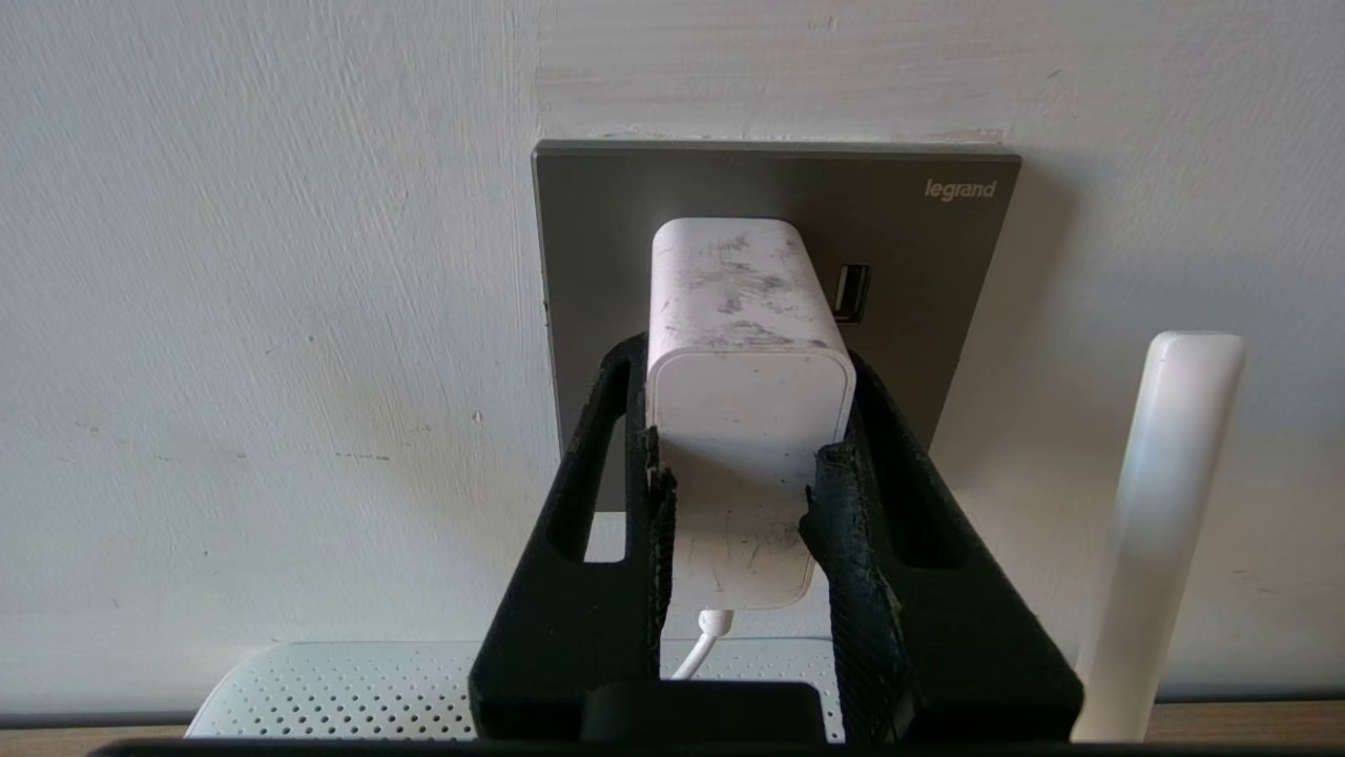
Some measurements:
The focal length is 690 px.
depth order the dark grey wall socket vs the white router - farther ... The white router.
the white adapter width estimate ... 3.0 centimeters.
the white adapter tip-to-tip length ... 7.1 centimeters.
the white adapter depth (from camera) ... 10.2 centimeters.
